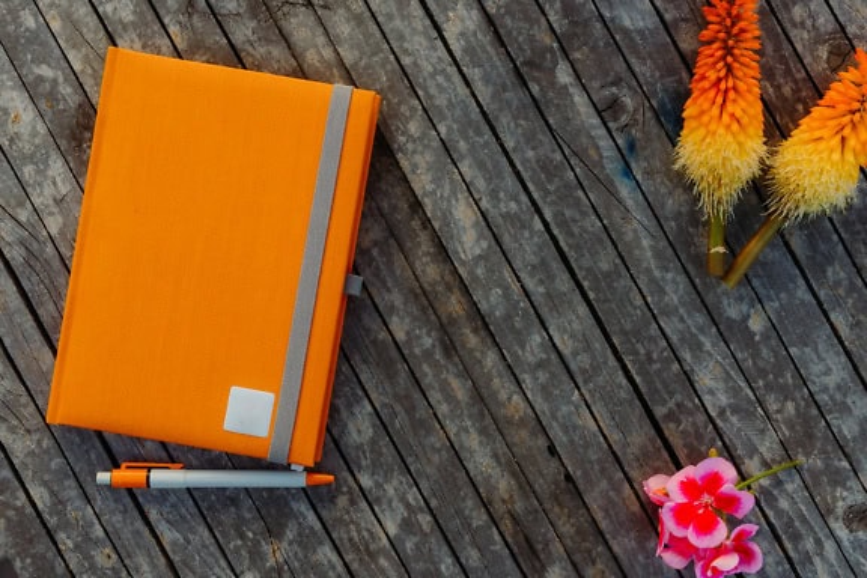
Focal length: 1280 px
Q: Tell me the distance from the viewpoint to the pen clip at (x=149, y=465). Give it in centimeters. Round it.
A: Approx. 76 centimeters.
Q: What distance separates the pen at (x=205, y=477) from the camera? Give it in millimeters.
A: Approx. 759 millimeters.
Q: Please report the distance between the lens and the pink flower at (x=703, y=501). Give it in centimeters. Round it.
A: Approx. 72 centimeters.
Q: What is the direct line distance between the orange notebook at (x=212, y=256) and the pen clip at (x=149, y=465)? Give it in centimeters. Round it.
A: Approx. 14 centimeters.
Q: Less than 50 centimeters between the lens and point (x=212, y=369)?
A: No.
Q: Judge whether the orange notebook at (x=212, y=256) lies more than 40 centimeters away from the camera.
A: Yes.
